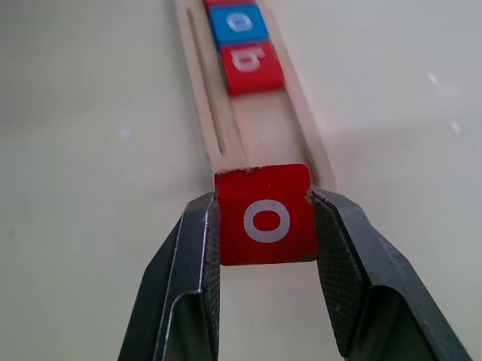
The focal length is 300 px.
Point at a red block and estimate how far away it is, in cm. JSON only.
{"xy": [253, 71], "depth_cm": 17.0}
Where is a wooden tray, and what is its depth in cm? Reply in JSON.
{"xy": [260, 129], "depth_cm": 16.5}
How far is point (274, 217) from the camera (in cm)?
9.9
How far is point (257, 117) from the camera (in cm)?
16.8
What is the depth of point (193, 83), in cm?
17.1
